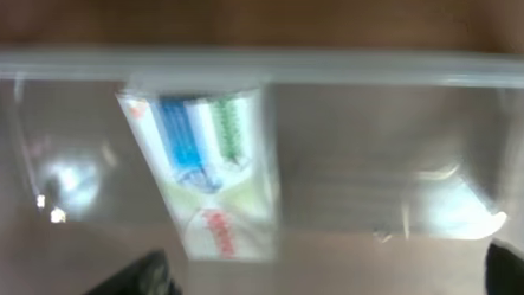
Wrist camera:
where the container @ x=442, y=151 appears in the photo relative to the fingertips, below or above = Above.
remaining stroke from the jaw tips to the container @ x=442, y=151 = 12 centimetres.
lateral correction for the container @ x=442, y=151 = Right.
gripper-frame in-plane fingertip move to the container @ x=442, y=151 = Right 7 centimetres / down 3 centimetres.
